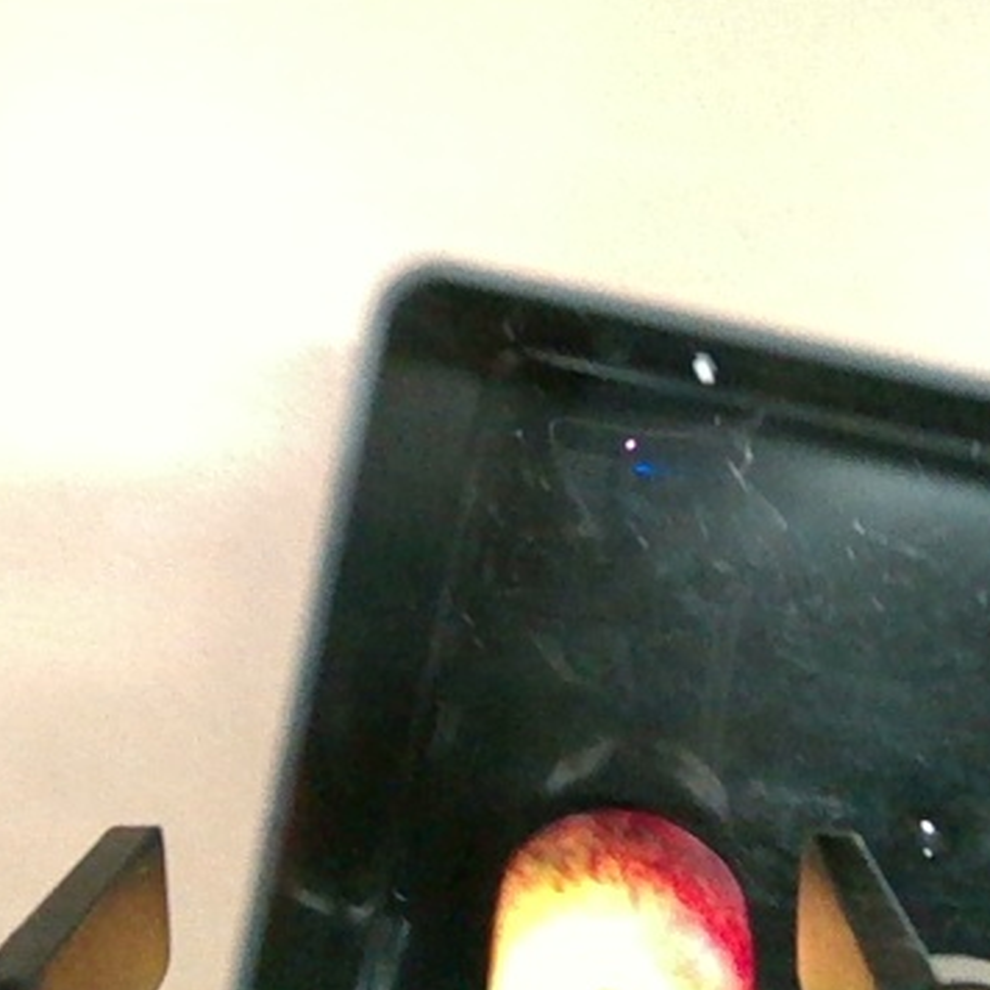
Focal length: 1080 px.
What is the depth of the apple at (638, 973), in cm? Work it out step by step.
Real size ≈ 6.4 cm
Edges: (488, 973), (757, 973)
Size in pixels = 757 - 488 = 269 px
Distance from the camera = focal length * real size / size in pixels = 1080 * 6.4 / 269 = 25.7 cm
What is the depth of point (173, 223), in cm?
32.2
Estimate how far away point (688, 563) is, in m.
0.305
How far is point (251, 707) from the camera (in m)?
0.326
